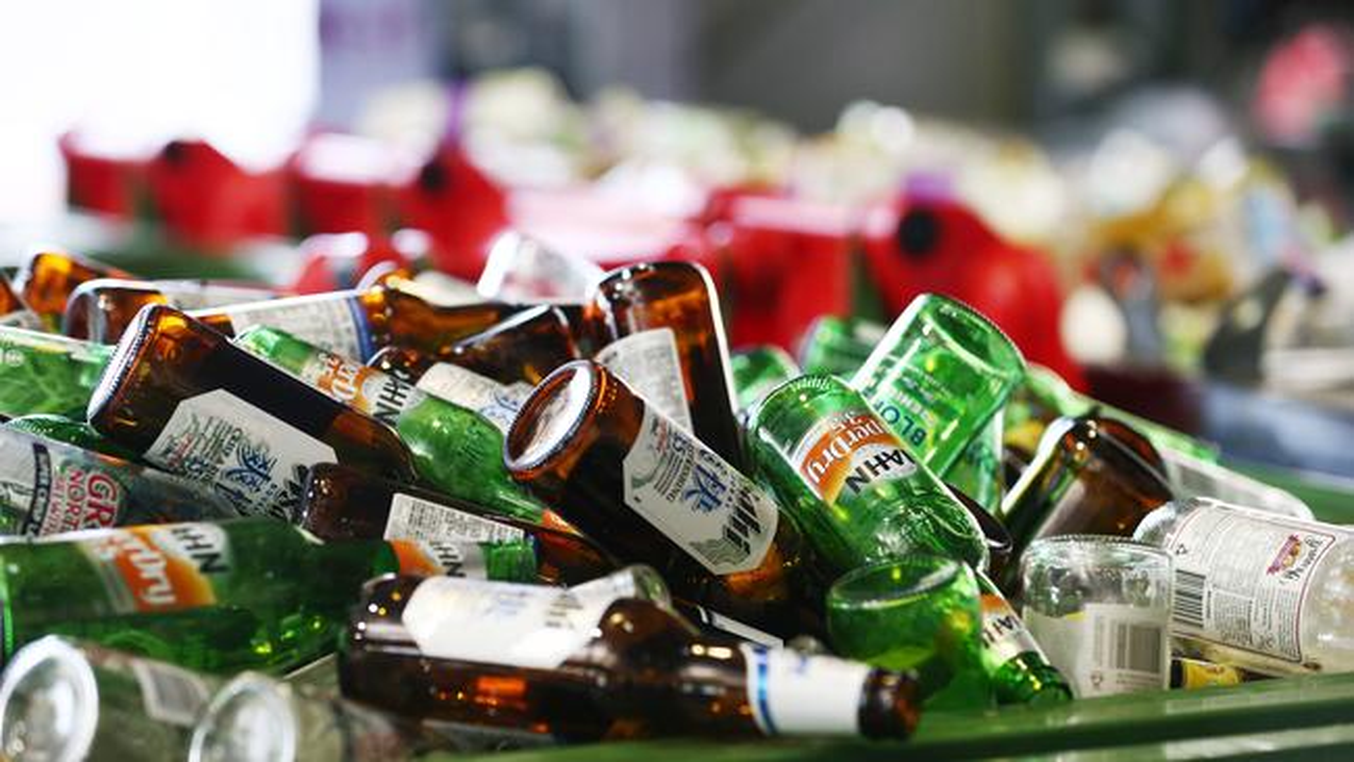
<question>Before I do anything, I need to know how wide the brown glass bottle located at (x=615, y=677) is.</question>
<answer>5.2 centimetres.</answer>
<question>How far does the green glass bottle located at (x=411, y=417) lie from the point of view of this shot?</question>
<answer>122.9 centimetres.</answer>
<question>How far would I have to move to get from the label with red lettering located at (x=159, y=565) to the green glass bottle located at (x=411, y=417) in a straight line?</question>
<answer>18.1 centimetres.</answer>
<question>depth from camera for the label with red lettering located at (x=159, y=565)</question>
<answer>107.8 centimetres.</answer>
